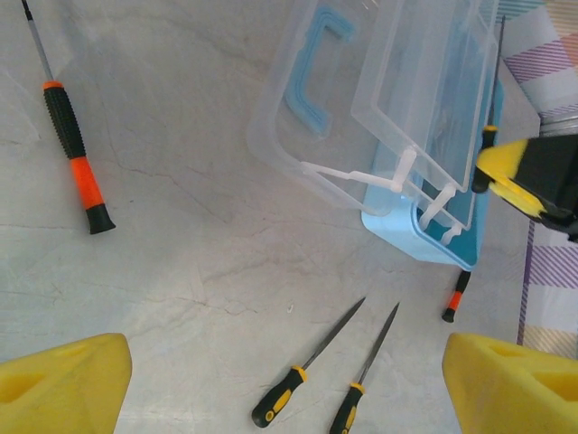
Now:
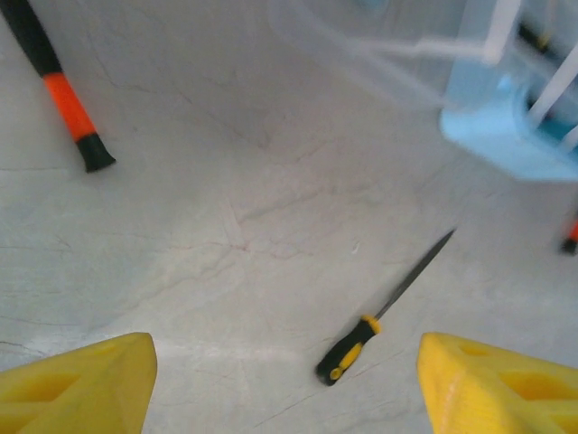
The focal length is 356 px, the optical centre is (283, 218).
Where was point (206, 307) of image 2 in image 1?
[168, 354]
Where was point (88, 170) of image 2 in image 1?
[91, 232]
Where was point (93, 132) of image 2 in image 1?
[101, 203]
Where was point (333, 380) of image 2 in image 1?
[267, 421]
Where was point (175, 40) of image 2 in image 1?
[171, 137]
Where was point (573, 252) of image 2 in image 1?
[451, 319]
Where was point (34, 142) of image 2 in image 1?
[50, 206]
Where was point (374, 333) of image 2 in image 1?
[302, 380]
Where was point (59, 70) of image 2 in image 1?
[83, 154]
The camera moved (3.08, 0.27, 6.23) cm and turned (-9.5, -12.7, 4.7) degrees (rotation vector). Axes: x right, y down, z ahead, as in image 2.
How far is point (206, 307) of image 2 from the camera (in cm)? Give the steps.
Same point in image 1: (168, 354)
Lens distortion: small
Corrected for the turn = (168, 354) rotated by (9.5, 12.7, -4.7) degrees = (262, 291)
Parallax in x = 262 - 206 = 56 px
Pixels from centre = 262 - 283 = -21 px
Depth = (focal length * move right - pixels from centre * move ahead) / parallax = (356 * 3.08 - (-21) * 6.23) / 56 = (1096.48 - (-130.83)) / 56 = 1227.31 / 56 = 21.9 cm
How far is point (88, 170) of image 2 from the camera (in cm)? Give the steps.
Same point in image 1: (91, 232)
Lens distortion: small
Corrected for the turn = (91, 232) rotated by (9.5, 12.7, -4.7) degrees = (182, 185)
Parallax in x = 182 - 88 = 94 px
Pixels from centre = 182 - 283 = -101 px
Depth = (focal length * move right - pixels from centre * move ahead) / parallax = (356 * 3.08 - (-101) * 6.23) / 94 = (1096.48 - (-629.23)) / 94 = 1725.71 / 94 = 18.4 cm
